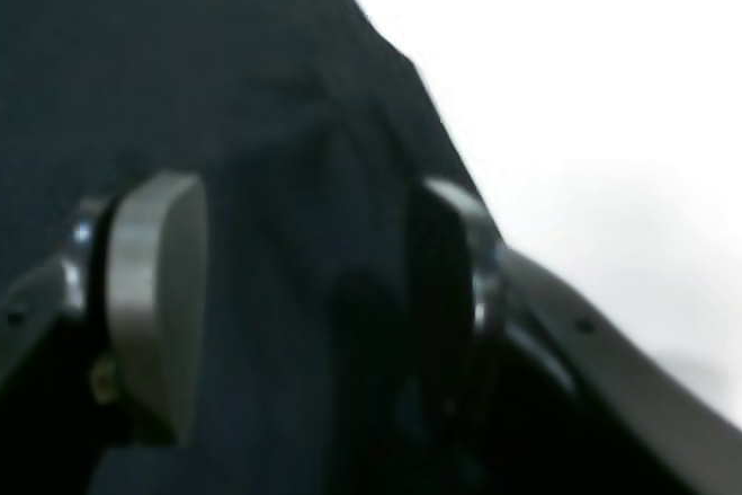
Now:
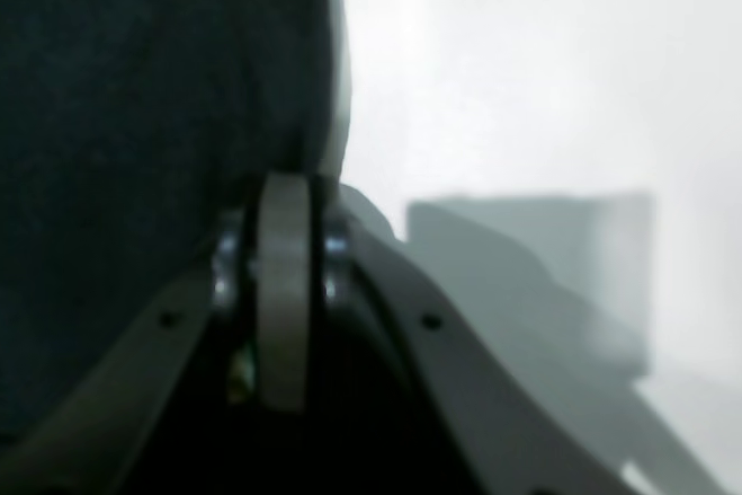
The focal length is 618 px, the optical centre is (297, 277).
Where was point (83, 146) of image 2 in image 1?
[138, 2]
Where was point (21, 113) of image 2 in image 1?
out of view
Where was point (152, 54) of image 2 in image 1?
out of view
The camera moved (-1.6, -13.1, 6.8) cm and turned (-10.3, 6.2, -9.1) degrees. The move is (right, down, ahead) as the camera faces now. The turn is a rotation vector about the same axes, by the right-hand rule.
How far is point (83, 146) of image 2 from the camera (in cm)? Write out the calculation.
Same point in image 1: (138, 2)
Lens distortion: small
With the camera's turn undone = (138, 2) rotated by (10.3, -6.2, 9.1) degrees = (105, -188)
Disparity in y = -188 − 146 = -334 px
Pixels from centre = -188 − 277 = -465 px
Depth = (focal length × move down − pixels from centre × move ahead) / disparity = (618 × (-13.1) − (-465) × 6.8) / (-334) = (-8095.8 − (-3162)) / (-334) = -4933.8 / (-334) = 14.8 cm
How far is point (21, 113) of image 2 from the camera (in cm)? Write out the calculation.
Same point in image 1: out of view, so can't triangulate
Depth by eye ≈ 14.9 cm
